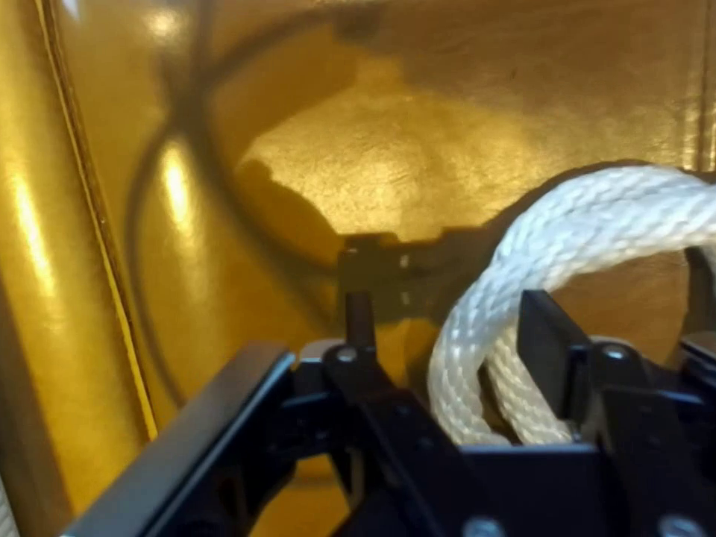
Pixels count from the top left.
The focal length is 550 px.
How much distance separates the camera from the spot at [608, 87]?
Around 181 mm
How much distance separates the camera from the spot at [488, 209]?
Around 193 mm
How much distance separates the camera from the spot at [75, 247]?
Around 201 mm
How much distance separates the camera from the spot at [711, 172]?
Around 185 mm
